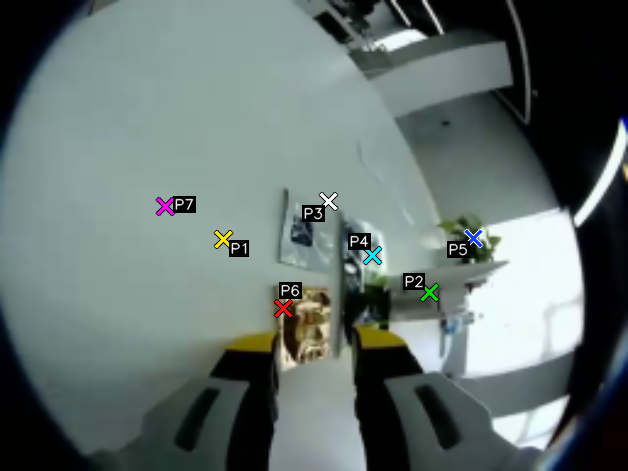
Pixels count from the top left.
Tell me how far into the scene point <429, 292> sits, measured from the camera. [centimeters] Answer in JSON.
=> {"estimate_cm": 23.0}
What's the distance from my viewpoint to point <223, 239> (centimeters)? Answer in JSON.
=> {"estimate_cm": 11.8}
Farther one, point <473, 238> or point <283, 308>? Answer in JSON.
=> {"estimate": "point <473, 238>"}
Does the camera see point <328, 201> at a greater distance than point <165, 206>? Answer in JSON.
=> {"estimate": true}
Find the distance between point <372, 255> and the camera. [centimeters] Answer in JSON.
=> {"estimate_cm": 25.8}
